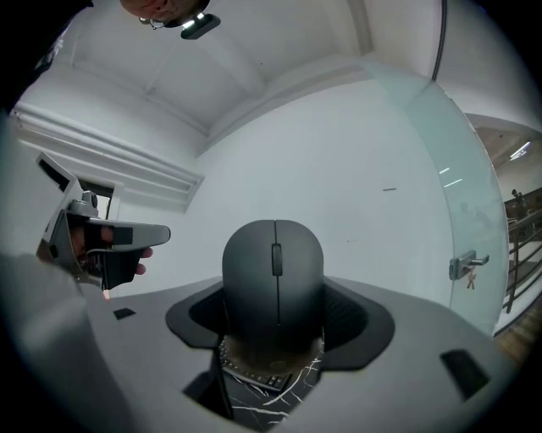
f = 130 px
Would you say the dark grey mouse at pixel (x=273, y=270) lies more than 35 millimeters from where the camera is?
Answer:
Yes.
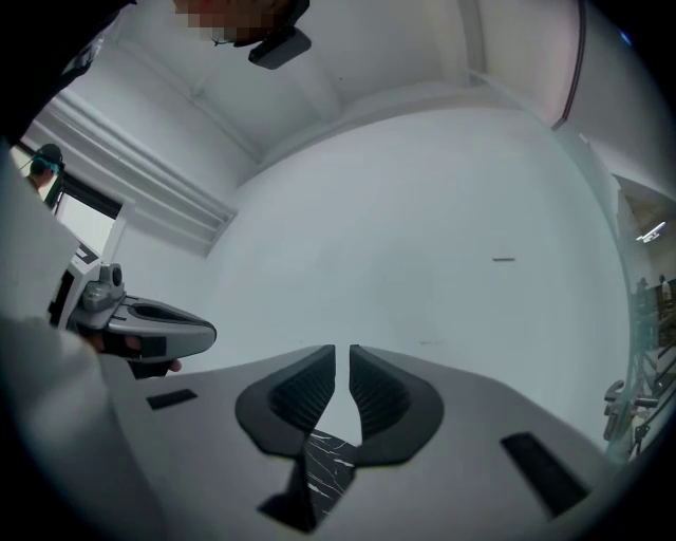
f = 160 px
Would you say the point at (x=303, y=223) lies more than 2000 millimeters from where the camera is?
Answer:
No.
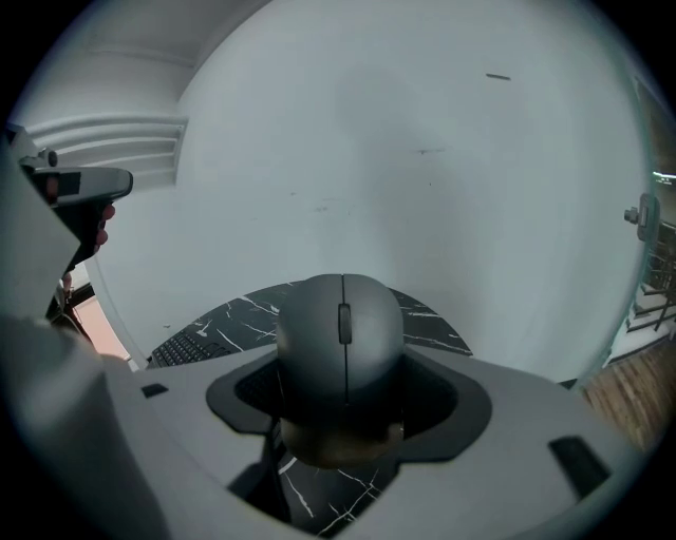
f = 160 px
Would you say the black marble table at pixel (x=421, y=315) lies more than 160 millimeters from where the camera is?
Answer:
Yes.
